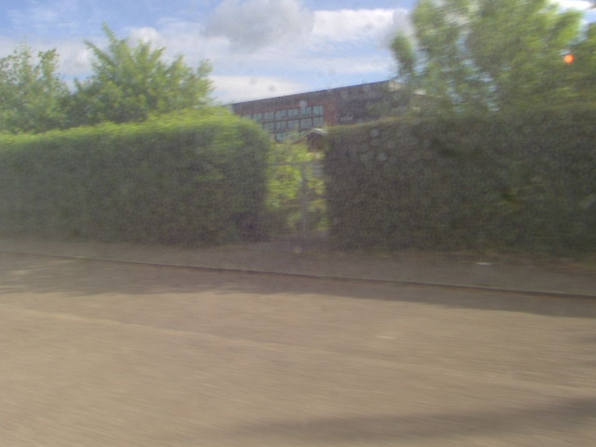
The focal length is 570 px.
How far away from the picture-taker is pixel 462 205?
8.50 metres

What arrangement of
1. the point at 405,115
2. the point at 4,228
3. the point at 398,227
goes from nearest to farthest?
the point at 398,227, the point at 405,115, the point at 4,228

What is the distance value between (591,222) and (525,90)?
3.19m

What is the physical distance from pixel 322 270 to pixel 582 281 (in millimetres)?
3325

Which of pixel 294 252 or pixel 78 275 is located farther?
pixel 294 252

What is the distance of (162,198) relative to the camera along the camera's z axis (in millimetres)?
10833

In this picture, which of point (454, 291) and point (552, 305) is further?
point (454, 291)

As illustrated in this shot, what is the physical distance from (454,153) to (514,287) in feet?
7.50

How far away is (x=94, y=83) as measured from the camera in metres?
17.8

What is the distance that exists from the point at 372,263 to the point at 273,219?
4171mm

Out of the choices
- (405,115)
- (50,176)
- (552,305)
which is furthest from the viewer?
(50,176)

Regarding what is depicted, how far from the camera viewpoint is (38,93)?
16.7 meters

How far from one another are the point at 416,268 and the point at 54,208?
28.4 feet

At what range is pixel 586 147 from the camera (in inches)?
305

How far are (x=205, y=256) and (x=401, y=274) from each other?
12.3ft

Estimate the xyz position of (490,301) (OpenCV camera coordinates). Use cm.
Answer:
(209, 82, 634)

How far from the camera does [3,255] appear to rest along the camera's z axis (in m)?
11.5

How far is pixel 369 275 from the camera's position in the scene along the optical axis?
25.6 ft

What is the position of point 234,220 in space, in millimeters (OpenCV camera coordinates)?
(-1280, -65, 11398)

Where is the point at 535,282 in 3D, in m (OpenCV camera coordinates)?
(2.83, 0.68, 6.98)

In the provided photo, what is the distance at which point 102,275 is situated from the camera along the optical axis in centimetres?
894

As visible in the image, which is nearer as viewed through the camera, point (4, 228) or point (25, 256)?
point (25, 256)

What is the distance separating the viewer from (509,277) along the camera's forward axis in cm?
724
